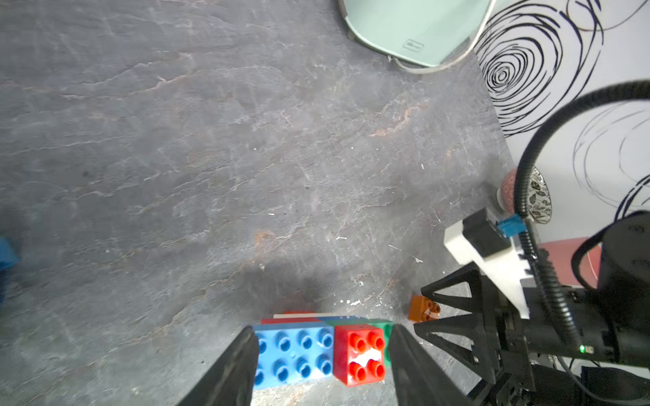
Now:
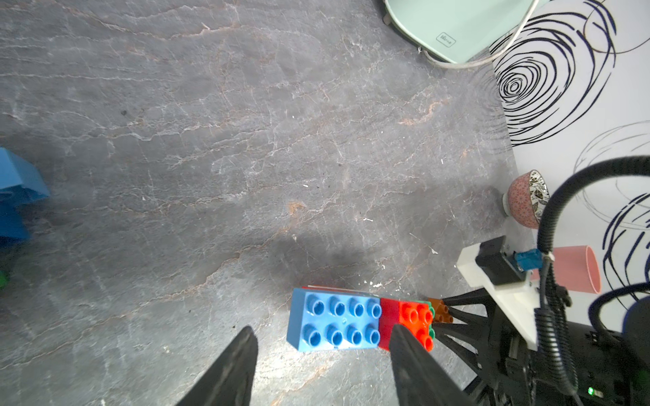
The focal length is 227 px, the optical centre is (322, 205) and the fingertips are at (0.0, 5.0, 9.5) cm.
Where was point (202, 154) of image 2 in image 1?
[164, 200]
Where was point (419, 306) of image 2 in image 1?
[371, 333]
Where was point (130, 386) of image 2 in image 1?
out of view
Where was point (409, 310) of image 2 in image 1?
[356, 339]
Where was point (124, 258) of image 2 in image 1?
[91, 309]
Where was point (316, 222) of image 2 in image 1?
[284, 248]
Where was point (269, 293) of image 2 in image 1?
[238, 324]
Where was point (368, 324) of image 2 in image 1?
[320, 355]
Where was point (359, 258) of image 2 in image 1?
[334, 278]
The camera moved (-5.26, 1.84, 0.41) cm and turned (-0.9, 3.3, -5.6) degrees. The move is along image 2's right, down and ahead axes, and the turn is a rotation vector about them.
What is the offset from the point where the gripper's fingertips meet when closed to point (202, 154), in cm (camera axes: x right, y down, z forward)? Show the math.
Match in image 1: (164, 200)
Lens distortion: small
With the camera's turn undone = (164, 200) rotated by (0.9, -3.3, 5.6) degrees = (145, 179)
Parallax in x = 145 - 202 = -57 px
Pixels from centre = 145 - 322 = -177 px
Depth = (focal length * move right - pixels from centre * move ahead) / parallax = (227 * (-5.26) - (-177) * 0.41) / (-57) = (-1194.02 - (-72.57)) / (-57) = -1121.45 / (-57) = 19.7 cm
Right of the camera: about -10.4 cm
Down from the camera: about -4.1 cm
Offset = (right, down, depth) - fingertips = (-10.4, -4.1, 19.7) - (0.0, 5.0, 9.5) = (-10.4, -9.1, 10.2) cm
Between the fingers? no
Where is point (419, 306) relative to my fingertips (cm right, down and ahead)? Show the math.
Match in image 1: (371, 333)
Lens distortion: small
With the camera's turn undone = (371, 333) rotated by (0.9, -3.3, 5.6) degrees = (345, 331)
Parallax in x = 345 - 419 = -74 px
Pixels from centre = 345 - 322 = 23 px
Depth = (focal length * move right - pixels from centre * move ahead) / parallax = (227 * (-5.26) - 23 * 0.41) / (-74) = (-1194.02 - 9.43) / (-74) = -1203.45 / (-74) = 16.3 cm
Right of the camera: about 7.0 cm
Down from the camera: about 6.7 cm
Offset = (right, down, depth) - fingertips = (7.0, 6.7, 16.3) - (0.0, 5.0, 9.5) = (7.0, 1.7, 6.8) cm
Between the fingers? no
